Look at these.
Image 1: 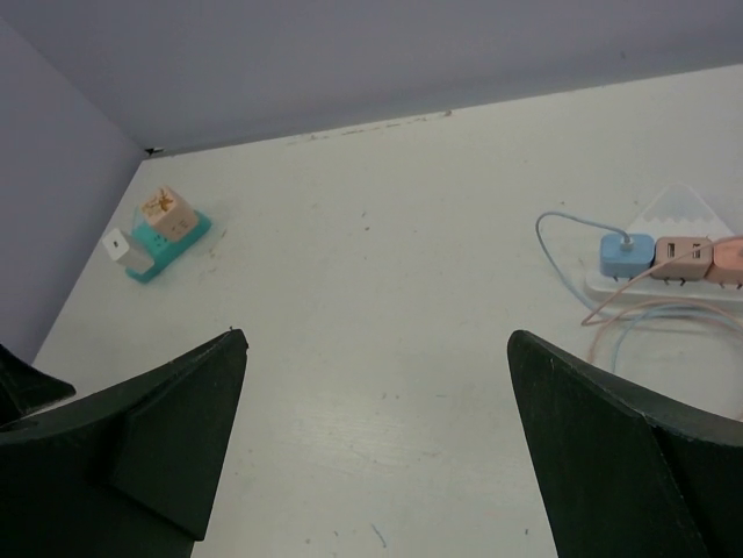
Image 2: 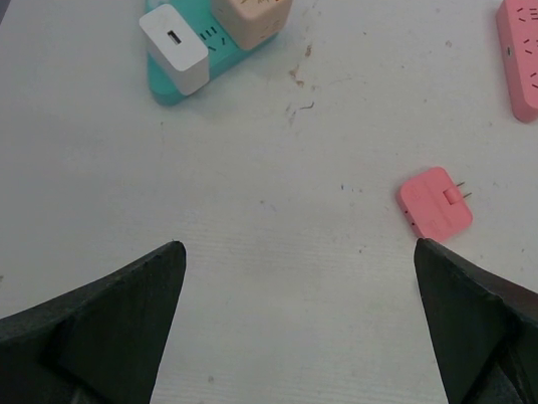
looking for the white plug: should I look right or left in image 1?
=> left
